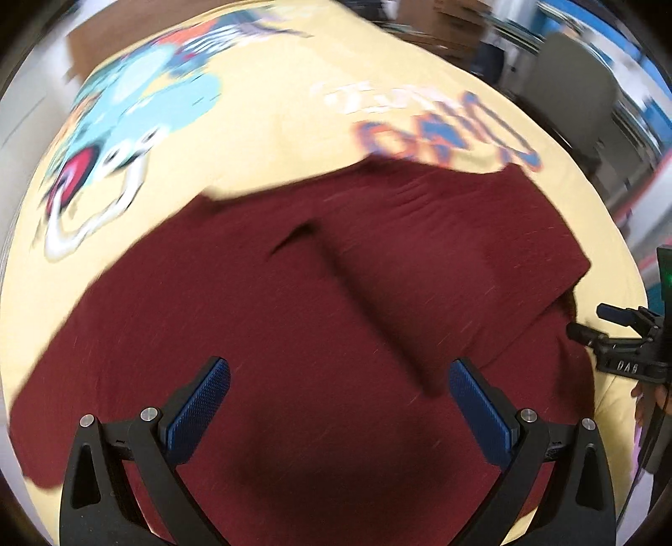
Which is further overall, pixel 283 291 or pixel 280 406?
pixel 283 291

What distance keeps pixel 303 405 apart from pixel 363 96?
44.5 centimetres

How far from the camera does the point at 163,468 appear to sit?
3.9 centimetres

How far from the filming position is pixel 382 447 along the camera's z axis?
0.163 m

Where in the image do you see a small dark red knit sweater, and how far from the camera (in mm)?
[293,318], 198 mm

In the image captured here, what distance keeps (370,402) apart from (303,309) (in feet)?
0.290

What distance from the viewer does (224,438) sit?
0.162m

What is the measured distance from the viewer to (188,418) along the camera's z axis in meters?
0.068

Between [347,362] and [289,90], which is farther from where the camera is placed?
[289,90]

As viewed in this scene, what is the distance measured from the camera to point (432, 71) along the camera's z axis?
44.6 cm

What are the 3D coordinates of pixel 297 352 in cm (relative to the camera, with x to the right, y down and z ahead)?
(-3.1, 5.2, 18.9)

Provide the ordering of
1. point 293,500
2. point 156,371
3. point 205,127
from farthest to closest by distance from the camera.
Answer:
point 205,127
point 156,371
point 293,500

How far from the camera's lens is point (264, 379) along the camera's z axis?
0.181 metres

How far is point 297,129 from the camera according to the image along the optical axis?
0.303m

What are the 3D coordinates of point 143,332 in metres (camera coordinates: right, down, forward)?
(-0.180, 0.045, 0.185)

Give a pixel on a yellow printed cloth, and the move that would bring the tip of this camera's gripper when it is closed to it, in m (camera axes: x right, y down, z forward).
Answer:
(269, 125), offset (-0.099, -0.257, 0.178)

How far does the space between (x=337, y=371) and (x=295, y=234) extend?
4.79 inches

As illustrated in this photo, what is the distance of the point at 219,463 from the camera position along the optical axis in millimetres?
153

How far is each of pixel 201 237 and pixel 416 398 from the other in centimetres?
23.4
